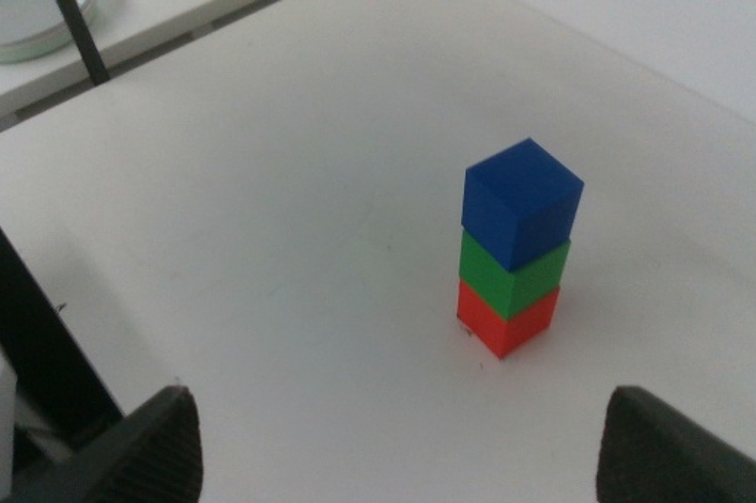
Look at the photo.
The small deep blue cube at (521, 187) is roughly 2.7 in across.
